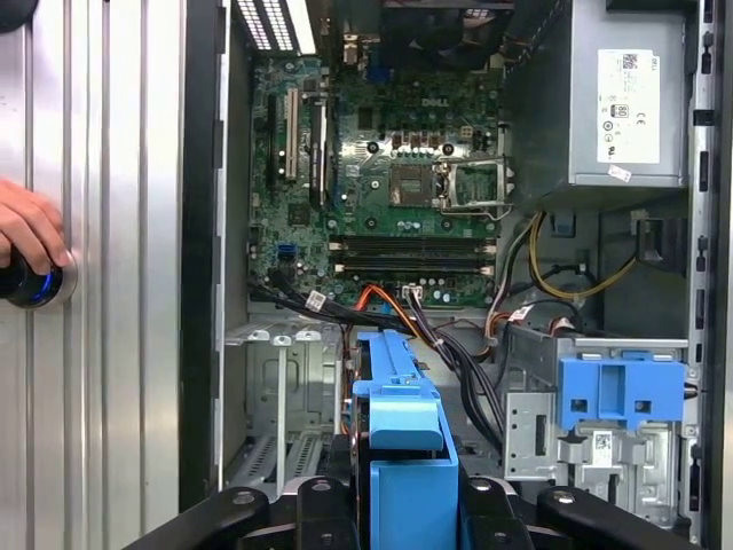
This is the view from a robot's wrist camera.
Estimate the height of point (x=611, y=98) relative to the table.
150 mm
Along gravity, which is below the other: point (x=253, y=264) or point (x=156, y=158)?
point (x=156, y=158)
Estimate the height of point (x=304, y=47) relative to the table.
29 mm
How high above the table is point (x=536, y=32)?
93 mm
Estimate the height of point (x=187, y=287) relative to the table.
173 mm
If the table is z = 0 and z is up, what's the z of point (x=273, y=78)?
15 mm
